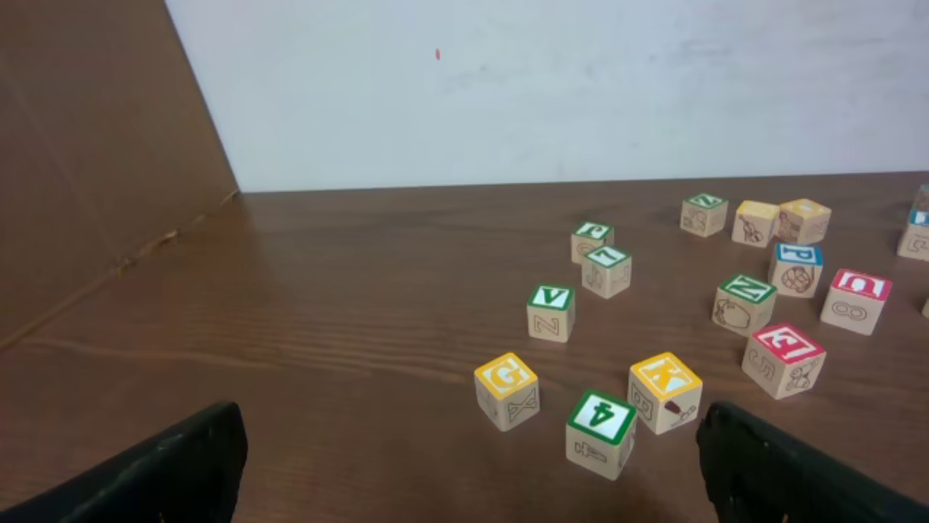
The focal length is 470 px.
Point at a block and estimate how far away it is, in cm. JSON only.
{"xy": [601, 422], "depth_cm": 25.4}
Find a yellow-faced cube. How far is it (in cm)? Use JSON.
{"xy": [504, 378], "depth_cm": 29.0}
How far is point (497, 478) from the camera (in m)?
0.266
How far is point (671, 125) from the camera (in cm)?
54.6
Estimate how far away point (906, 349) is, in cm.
30.7
